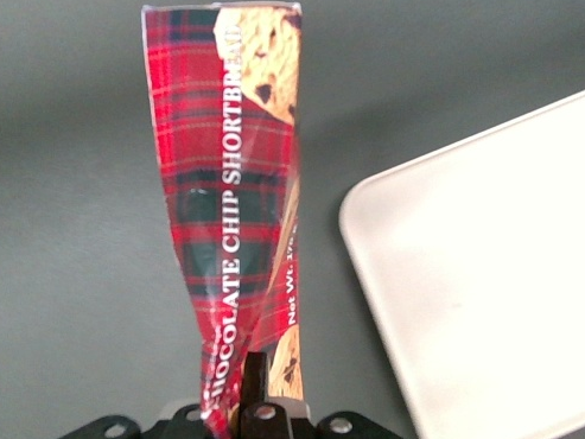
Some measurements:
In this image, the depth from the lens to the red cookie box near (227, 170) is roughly 4.1 inches.
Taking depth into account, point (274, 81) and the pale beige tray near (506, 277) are 13.4 inches apart.
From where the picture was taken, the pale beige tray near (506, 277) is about 15.2 inches away.
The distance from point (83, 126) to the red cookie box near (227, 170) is 11.2 inches.
